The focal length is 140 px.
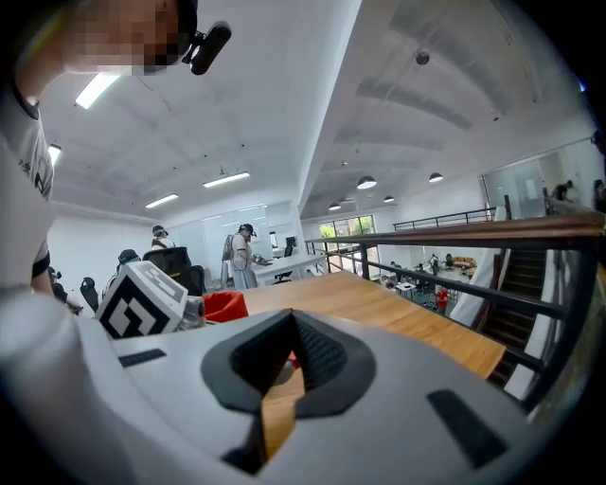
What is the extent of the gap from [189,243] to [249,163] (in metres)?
3.197

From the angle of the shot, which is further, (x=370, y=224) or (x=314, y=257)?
(x=370, y=224)

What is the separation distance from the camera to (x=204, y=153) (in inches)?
114.29

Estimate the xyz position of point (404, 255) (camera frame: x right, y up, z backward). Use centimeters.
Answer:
(491.0, -60.7, -544.8)

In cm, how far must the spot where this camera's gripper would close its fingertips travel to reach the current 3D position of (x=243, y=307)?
24.7

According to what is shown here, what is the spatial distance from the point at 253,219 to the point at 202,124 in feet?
9.299

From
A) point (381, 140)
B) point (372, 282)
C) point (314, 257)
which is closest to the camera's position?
point (372, 282)

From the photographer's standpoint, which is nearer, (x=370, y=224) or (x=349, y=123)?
(x=349, y=123)

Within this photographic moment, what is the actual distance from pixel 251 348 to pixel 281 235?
4.655 m

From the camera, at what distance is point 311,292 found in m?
0.752

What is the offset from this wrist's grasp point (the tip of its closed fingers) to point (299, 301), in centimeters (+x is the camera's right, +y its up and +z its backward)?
(3.1, -23.8, -55.5)

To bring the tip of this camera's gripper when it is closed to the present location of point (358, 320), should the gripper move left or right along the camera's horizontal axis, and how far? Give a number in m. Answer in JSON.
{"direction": "right", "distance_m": 0.217}

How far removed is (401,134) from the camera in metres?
2.856

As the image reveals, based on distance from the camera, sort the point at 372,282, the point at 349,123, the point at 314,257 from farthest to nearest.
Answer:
the point at 349,123 → the point at 314,257 → the point at 372,282

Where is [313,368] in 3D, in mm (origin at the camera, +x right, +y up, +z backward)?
(12, -81, -73)

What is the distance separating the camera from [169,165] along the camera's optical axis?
2.770 metres

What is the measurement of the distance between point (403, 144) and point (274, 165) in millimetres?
4134

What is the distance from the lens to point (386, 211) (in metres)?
5.667

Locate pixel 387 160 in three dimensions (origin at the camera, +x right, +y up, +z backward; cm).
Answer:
(332.2, 290.1, -417.8)

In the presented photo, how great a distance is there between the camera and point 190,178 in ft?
11.898

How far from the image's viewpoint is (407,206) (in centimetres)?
522.9

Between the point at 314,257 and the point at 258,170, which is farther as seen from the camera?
the point at 258,170

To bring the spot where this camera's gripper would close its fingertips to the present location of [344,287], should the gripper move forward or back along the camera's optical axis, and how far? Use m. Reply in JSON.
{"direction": "forward", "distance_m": 0.618}

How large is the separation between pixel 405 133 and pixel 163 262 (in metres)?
5.339

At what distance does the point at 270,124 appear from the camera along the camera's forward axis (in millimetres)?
2564

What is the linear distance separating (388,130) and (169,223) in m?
7.321

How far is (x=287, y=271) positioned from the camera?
66.80 inches
